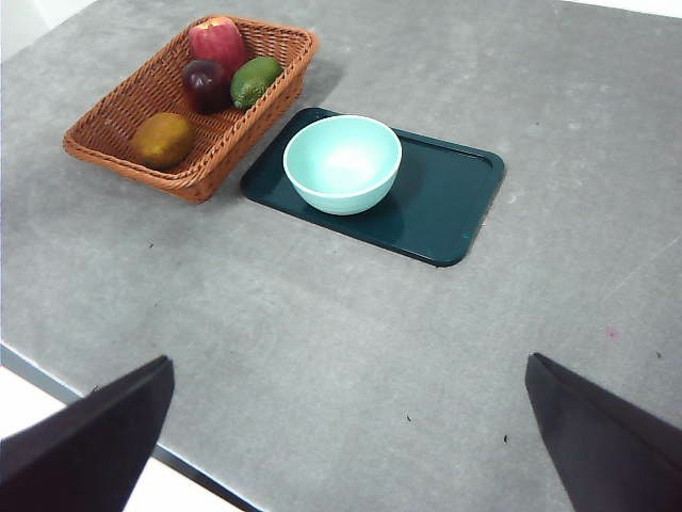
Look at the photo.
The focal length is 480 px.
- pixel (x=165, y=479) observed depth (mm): 375
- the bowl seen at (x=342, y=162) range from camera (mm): 534
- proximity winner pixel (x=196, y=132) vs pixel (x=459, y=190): pixel (x=459, y=190)
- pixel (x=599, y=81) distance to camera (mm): 606
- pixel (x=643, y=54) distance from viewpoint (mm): 630
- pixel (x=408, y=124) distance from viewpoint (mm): 592
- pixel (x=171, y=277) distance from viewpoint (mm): 486
